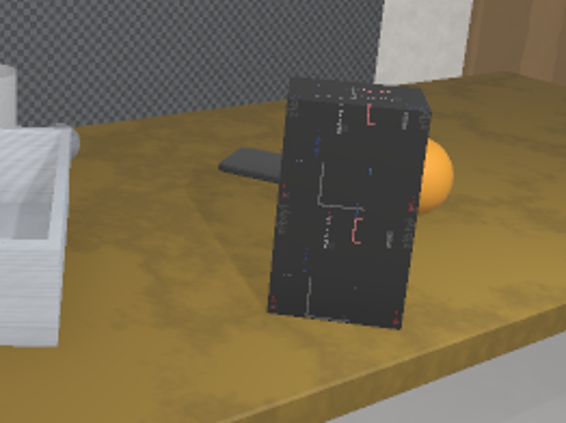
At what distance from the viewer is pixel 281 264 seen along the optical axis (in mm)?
697

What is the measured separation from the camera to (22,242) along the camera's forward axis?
602 mm

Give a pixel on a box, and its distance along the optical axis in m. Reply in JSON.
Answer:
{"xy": [348, 201], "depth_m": 0.677}

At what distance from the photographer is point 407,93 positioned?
2.262 ft

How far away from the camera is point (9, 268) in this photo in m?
0.604

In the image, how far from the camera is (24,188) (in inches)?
33.27

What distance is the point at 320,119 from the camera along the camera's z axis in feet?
2.151
